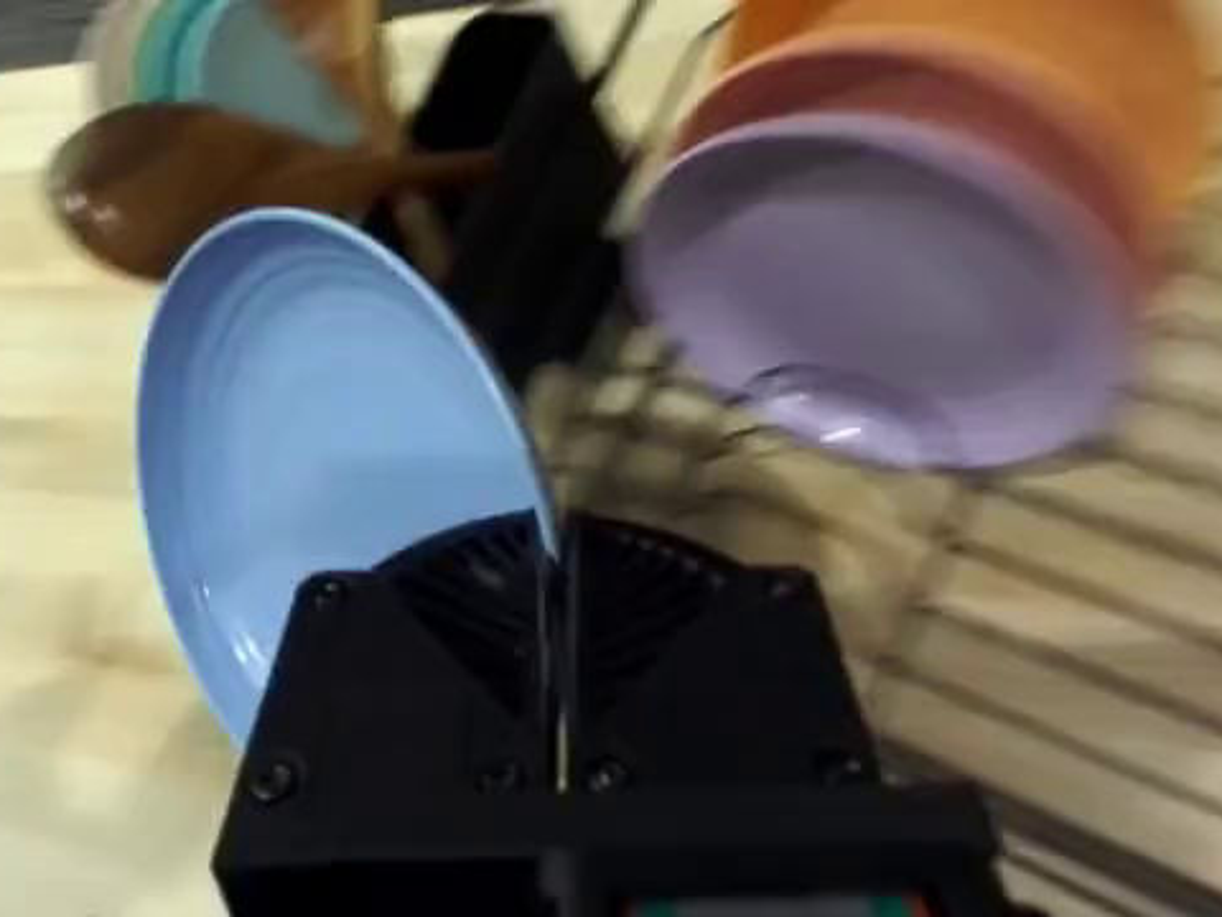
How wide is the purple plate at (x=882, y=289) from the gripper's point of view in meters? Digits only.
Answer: 0.171
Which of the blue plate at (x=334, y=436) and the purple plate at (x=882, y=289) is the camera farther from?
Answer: purple plate
